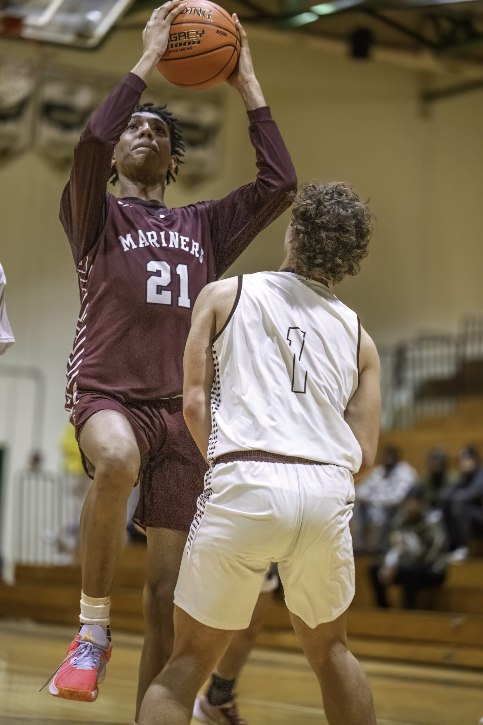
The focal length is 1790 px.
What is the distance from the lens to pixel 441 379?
32187 millimetres

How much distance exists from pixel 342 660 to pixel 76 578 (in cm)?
1827

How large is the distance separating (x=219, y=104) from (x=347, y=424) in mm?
21612

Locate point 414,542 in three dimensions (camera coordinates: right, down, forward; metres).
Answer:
(1.78, 1.85, 18.34)

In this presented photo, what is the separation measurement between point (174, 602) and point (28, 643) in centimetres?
1185

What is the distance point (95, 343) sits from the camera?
6.54 m

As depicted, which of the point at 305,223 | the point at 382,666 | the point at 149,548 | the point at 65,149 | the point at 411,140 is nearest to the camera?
the point at 305,223

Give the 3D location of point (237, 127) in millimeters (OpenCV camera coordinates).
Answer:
(-70, -3886, 29516)

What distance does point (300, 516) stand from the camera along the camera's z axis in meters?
5.07

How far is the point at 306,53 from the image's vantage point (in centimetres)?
3127

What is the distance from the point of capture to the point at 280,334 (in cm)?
538

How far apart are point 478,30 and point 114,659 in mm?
16238

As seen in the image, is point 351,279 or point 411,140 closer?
point 351,279

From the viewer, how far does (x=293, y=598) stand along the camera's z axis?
5.23 m

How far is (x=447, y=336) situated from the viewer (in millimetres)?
32562

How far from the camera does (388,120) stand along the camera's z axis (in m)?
32.4

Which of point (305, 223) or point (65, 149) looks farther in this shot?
point (65, 149)

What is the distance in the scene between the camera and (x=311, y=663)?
18.0 ft

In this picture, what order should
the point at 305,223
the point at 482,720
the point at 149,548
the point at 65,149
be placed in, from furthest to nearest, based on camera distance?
the point at 65,149 > the point at 482,720 > the point at 149,548 > the point at 305,223

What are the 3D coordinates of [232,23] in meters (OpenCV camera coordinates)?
(-0.04, -1.35, 7.11)

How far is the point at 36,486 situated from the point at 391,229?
766cm

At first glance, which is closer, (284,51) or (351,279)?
(351,279)

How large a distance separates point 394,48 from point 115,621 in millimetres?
13658
